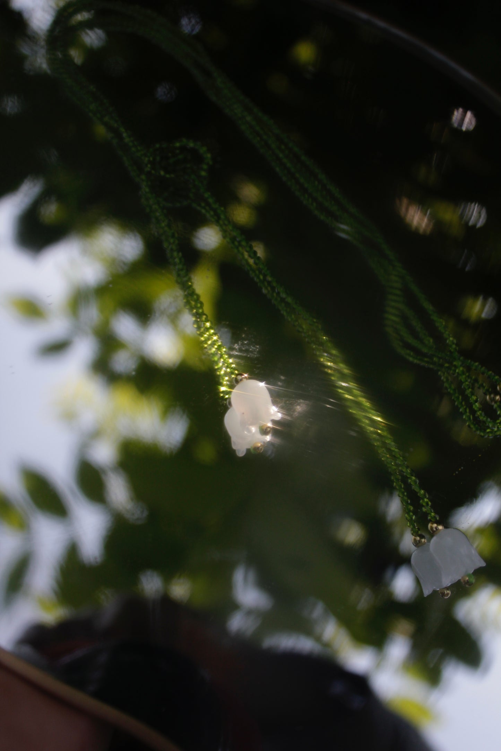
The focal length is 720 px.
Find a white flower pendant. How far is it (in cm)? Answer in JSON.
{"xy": [250, 416], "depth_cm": 14.2}
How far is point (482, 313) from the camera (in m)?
0.163
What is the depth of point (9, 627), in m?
0.125
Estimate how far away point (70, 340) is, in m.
0.148
